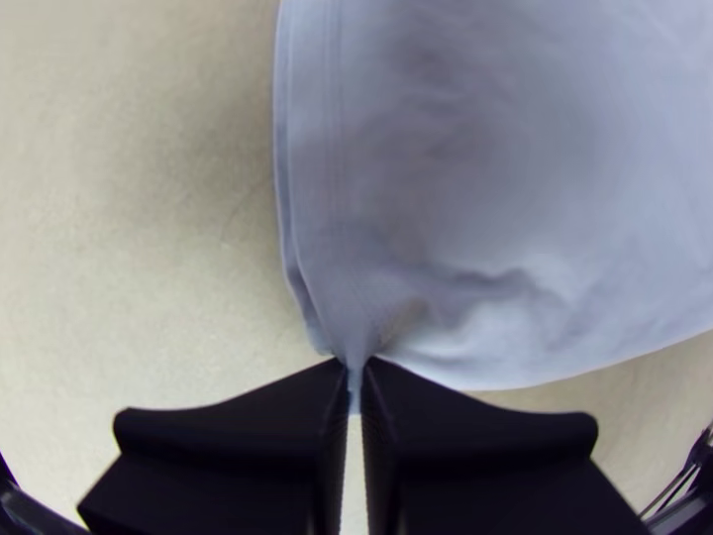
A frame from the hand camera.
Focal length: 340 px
please estimate depth for pixel <231, 286> 11.0 centimeters.
How far is it from pixel <392, 257> over to pixel <261, 60>? 8.4 centimeters.
Depth reading at pixel <294, 105>? 10.4 centimeters.
Let me know the depth of pixel <195, 371>. 11.2 centimeters.
Depth to pixel <325, 159>, please. 10.8 centimeters.
